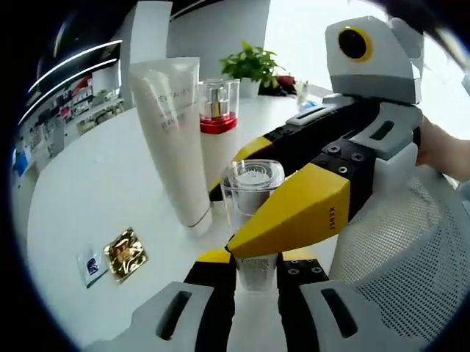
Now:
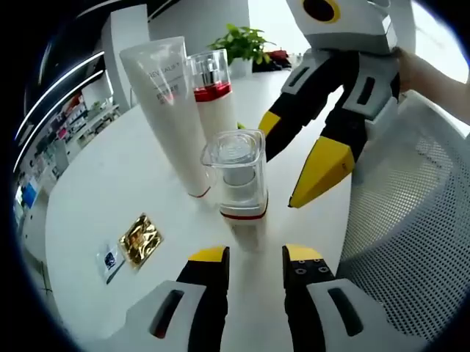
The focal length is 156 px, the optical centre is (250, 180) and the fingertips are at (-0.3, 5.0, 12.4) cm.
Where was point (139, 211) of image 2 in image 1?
[126, 224]
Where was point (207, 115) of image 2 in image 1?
[209, 149]
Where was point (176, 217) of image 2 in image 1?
[164, 240]
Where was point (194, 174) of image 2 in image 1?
[188, 205]
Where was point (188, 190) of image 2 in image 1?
[180, 218]
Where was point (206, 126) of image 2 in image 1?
[207, 160]
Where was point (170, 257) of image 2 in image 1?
[156, 275]
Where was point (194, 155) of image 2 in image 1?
[191, 189]
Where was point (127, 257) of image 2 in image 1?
[110, 267]
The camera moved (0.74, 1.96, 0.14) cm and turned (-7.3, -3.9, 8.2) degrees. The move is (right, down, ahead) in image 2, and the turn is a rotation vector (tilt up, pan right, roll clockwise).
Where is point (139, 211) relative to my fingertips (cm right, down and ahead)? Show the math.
In image 1: (126, 224)
Lens distortion: too large to triangulate
Estimated depth ~ 18.9 cm
Right of the camera ~ -16.9 cm
Down from the camera ~ 4.7 cm
Offset = (right, down, depth) - fingertips = (-16.9, 4.7, 18.9) - (-0.3, 5.0, 12.4) = (-16.6, -0.3, 6.5) cm
If I closed now, would that point be between the fingertips? no
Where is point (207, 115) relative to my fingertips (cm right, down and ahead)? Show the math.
In image 1: (209, 149)
Lens distortion: too large to triangulate
Estimated depth ~ 13.1 cm
Right of the camera ~ -4.0 cm
Down from the camera ~ -6.0 cm
Offset = (right, down, depth) - fingertips = (-4.0, -6.0, 13.1) - (-0.3, 5.0, 12.4) = (-3.7, -11.0, 0.7) cm
If I closed now, would that point be between the fingertips? no
